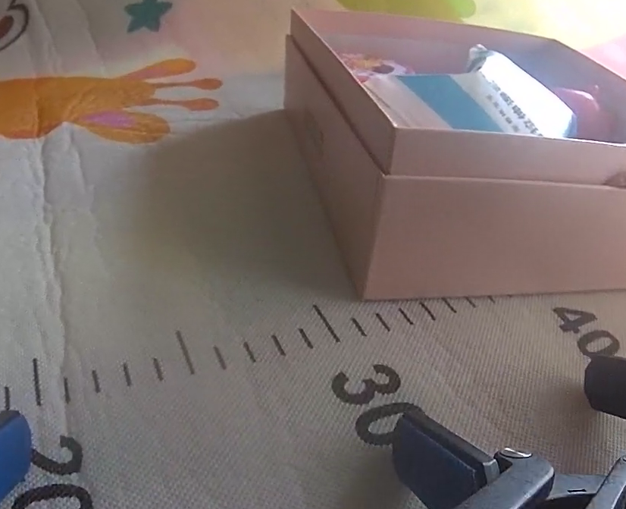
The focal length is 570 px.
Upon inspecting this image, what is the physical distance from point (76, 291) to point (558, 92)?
0.28m

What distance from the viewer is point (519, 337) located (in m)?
0.20

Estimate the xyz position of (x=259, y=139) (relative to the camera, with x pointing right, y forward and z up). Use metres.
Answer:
(-0.030, 0.321, 0.066)

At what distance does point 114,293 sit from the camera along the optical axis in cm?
20.0

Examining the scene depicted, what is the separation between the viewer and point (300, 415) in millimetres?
166

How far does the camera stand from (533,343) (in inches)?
8.00

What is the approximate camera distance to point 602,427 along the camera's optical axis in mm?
172

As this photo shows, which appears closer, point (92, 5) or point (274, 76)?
point (274, 76)

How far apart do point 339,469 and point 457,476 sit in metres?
0.05

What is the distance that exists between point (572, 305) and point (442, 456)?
0.466 feet

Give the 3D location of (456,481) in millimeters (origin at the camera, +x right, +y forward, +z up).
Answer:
(30, 106, -45)

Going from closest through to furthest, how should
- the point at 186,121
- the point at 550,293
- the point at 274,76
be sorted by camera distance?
the point at 550,293
the point at 186,121
the point at 274,76

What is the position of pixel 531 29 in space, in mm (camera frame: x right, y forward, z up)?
(202, 455, 199)

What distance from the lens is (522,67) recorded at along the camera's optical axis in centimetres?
36.1

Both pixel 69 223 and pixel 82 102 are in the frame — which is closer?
pixel 69 223

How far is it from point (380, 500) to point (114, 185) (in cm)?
19.7

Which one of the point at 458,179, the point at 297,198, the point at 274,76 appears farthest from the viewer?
the point at 274,76

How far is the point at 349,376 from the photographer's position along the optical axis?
181mm

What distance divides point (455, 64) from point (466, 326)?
21.3cm

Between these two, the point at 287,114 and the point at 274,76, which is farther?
the point at 274,76

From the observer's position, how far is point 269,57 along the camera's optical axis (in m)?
0.46

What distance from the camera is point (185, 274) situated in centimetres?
21.4

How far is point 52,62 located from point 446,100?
386 mm
